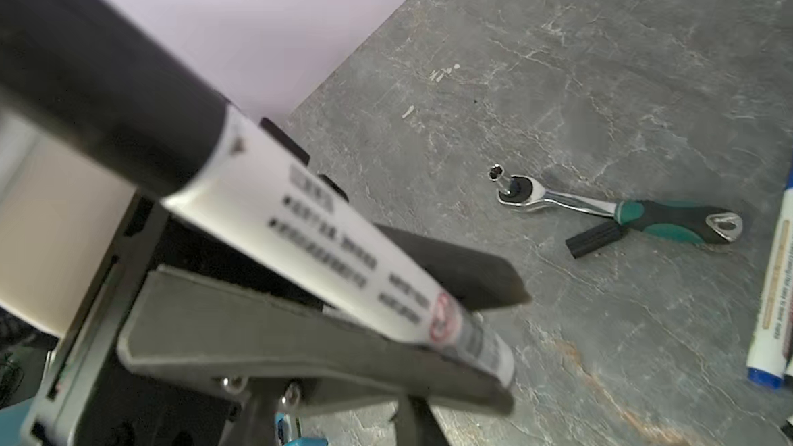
Input: If the image were flipped vertically, which would be further left, the loose black cap at <591, 238> or the white pen at <311, 230>?
Options: the white pen | the loose black cap
Output: the white pen
Input: Does a tool sliding straight from the white pen at <311, 230> to the green-handled ratchet wrench at <619, 210> move toward the image's right edge?
Options: no | yes
Output: yes
Input: Would the white pen at <311, 230> need a longer hook than the green-handled ratchet wrench at <619, 210> to pull it in to the camera?
Options: no | yes
Output: no
